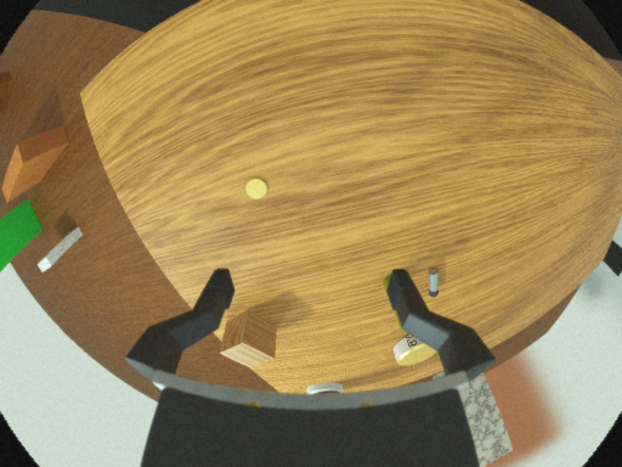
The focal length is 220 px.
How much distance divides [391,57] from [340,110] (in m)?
0.067

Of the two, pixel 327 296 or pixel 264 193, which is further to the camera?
pixel 327 296

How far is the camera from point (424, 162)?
0.186 meters

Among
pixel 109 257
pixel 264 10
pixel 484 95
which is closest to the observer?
pixel 264 10

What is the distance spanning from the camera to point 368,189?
20.0cm

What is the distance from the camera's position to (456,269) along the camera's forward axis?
0.871 feet

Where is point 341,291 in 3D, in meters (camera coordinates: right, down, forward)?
(0.039, 0.072, 0.269)

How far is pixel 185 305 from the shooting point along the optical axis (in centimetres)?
116.3

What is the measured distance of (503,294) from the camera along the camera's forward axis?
0.323m

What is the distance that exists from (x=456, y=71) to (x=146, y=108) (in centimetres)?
28.8

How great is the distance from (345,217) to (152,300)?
4.872 feet

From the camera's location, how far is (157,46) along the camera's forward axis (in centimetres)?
11.2

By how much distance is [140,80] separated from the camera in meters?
0.126

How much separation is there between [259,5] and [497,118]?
0.254m

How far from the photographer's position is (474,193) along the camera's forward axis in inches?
8.07

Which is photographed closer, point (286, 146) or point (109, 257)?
point (286, 146)

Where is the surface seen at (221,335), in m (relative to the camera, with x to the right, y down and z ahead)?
(-0.145, 0.165, 0.316)
